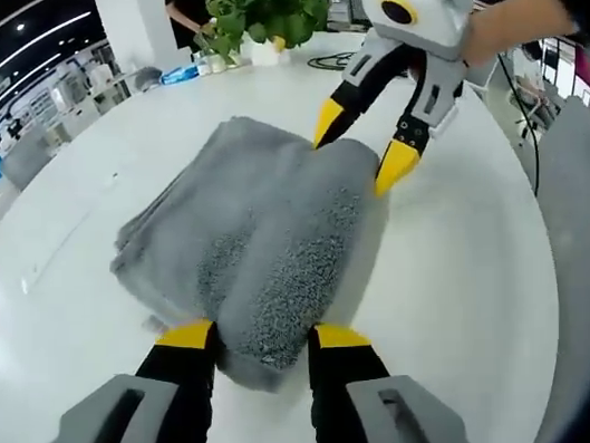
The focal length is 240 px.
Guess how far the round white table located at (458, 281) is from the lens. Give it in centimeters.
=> 14cm.
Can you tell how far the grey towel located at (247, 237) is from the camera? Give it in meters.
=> 0.14m.
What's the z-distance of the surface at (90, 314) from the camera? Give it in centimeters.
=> 14cm.
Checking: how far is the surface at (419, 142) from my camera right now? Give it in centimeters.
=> 15cm.
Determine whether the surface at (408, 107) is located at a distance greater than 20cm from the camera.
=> No.
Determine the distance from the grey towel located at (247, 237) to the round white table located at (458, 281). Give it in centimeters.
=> 16cm.
